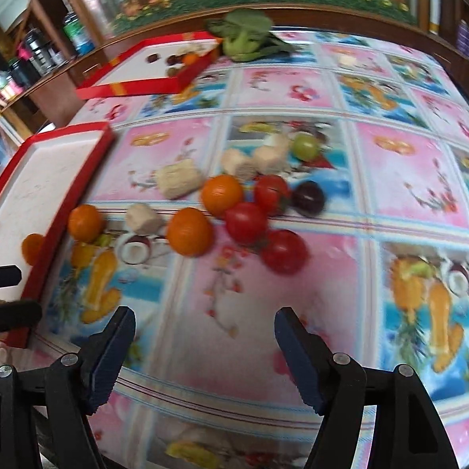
* **estimated depth of the round orange at [189, 232]:** 6.7 in
* **estimated depth of the green fruit at [306, 145]:** 7.4 in
* **estimated depth of the red tomato at [286, 253]:** 5.8 in
* **the round orange at [189, 232] width across:** 1.4 in
